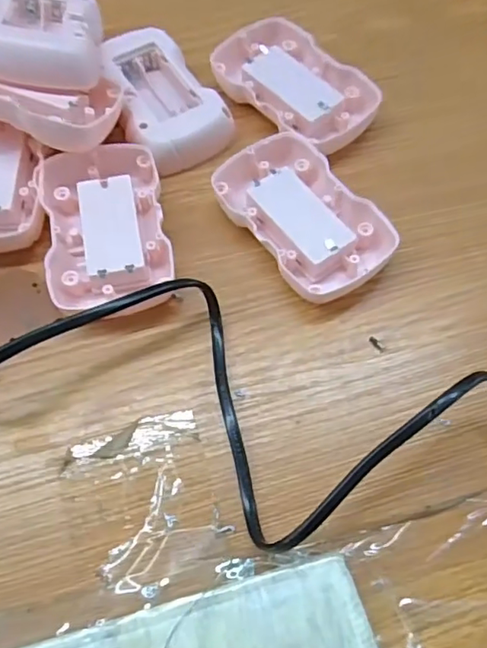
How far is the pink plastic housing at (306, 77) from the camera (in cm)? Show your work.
Opposite edges: (227, 38), (365, 130)
Physical size ~ 8.9 cm
Size in the image = sqrt((365 - 227)**2 + (130 - 38)**2) = 166 px
Focal length ~ 550 px
Depth = focal length * physical size / size in the image = 550 * 8.9 / 166 = 29.5 cm
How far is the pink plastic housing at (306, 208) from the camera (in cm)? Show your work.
Opposite edges: (245, 147), (365, 282)
Physical size ~ 8.7 cm
Size in the image = sqrt((365 - 245)**2 + (282 - 147)**2) = 181 px
Depth = focal length * physical size / size in the image = 550 * 8.7 / 181 = 26.4 cm
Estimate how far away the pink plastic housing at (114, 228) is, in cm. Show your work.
Opposite edges: (62, 153), (90, 308)
Physical size ~ 7.4 cm
Size in the image = sqrt((90 - 62)**2 + (308 - 153)**2) = 158 px
Depth = focal length * physical size / size in the image = 550 * 7.4 / 158 = 25.8 cm
